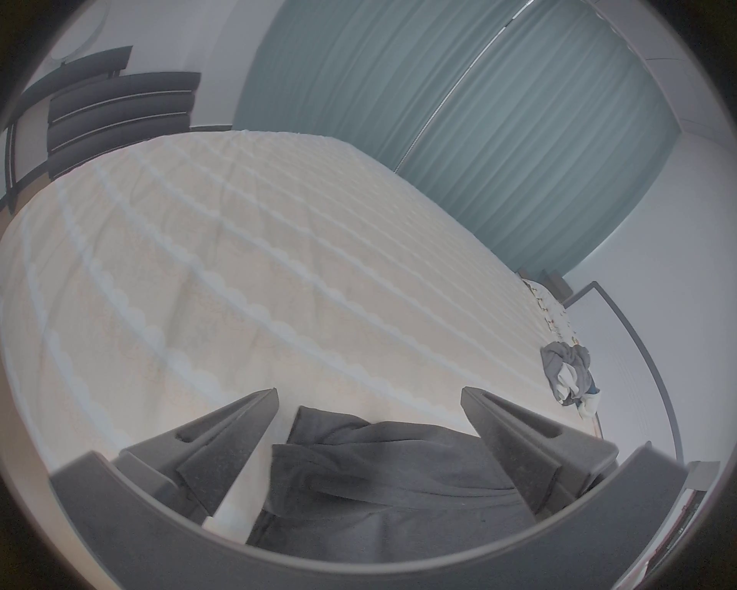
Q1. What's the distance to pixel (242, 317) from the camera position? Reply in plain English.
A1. The z-distance from the camera to pixel (242, 317) is 16.6 cm.

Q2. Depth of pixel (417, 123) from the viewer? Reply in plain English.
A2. The distance from the camera to pixel (417, 123) is 110.1 cm.

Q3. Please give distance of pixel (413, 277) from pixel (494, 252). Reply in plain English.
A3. From pixel (413, 277) to pixel (494, 252) it is 152.3 cm.

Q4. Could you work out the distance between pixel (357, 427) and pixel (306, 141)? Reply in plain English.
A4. The 3D distance between pixel (357, 427) and pixel (306, 141) comes to 88.2 cm.

